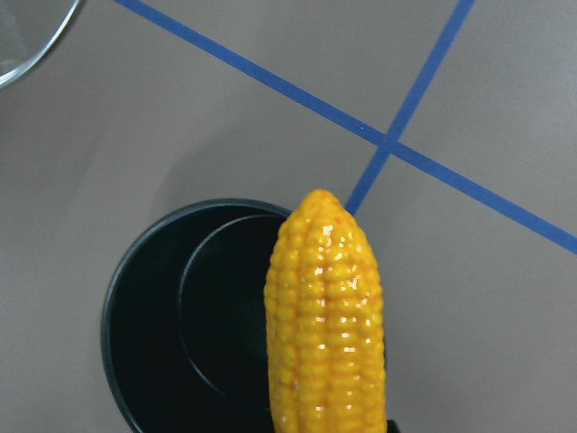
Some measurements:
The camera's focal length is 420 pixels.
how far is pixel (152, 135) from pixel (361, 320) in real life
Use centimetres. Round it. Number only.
26
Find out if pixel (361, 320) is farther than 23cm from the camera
No
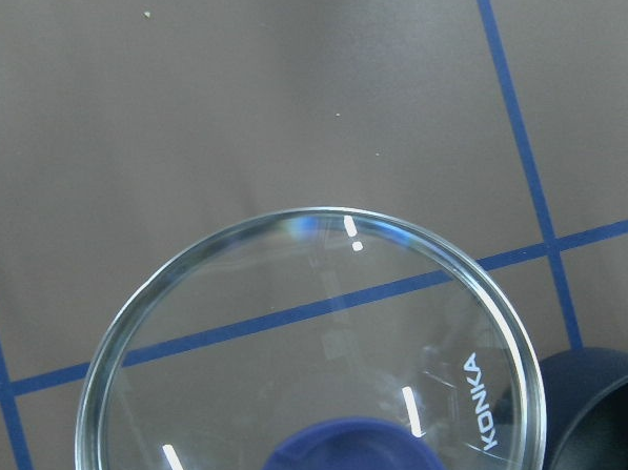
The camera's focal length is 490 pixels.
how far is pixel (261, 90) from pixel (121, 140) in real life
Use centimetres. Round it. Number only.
10
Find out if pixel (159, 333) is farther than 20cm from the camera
Yes
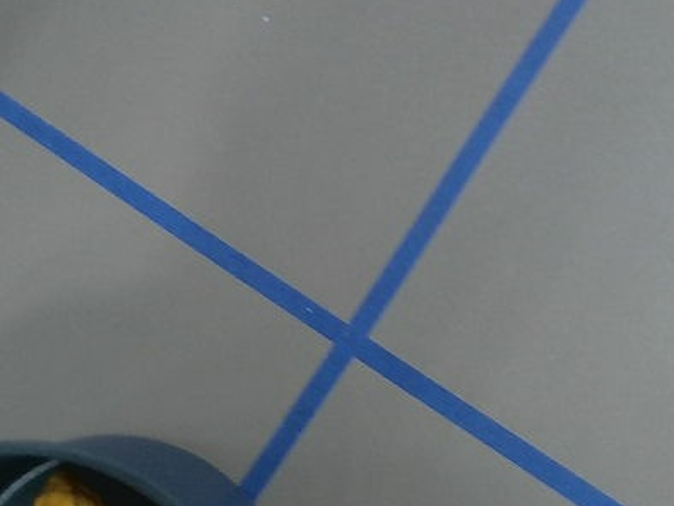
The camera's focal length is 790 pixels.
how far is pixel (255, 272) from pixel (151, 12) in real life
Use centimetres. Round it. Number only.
13
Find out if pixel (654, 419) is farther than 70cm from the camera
No
